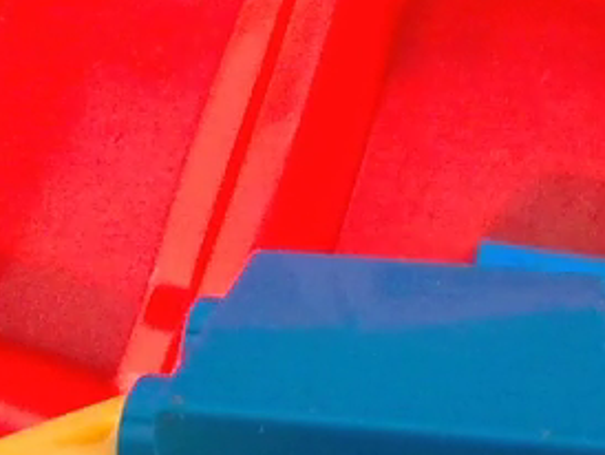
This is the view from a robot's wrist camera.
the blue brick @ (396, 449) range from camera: 6.7 cm.
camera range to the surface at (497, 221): 23.6 cm.
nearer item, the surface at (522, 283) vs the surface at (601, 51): The surface at (522, 283).
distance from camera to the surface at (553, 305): 8.3 cm.
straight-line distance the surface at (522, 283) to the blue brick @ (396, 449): 2.7 cm.
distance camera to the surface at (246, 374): 7.3 cm.
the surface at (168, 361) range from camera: 17.0 cm.
